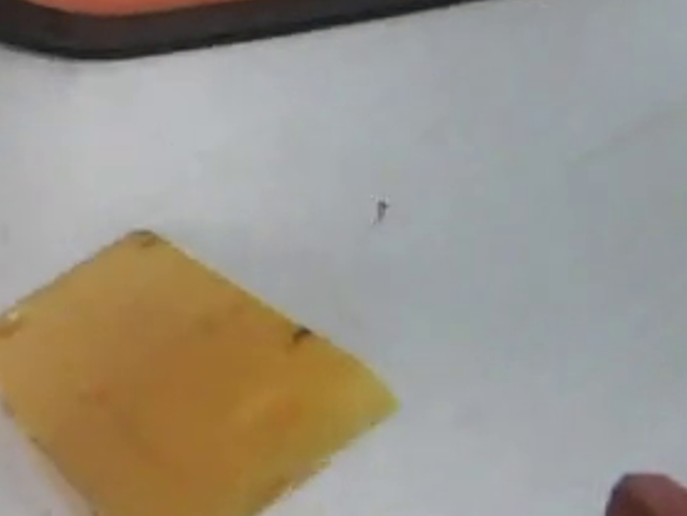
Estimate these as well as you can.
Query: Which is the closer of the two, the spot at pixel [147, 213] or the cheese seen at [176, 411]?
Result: the cheese seen at [176, 411]
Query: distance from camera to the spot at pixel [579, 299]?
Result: 21.9 cm
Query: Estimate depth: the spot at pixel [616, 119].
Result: 22.1 cm
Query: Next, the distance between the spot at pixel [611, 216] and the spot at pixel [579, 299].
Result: 1.6 cm
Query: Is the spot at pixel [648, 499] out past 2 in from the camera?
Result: yes
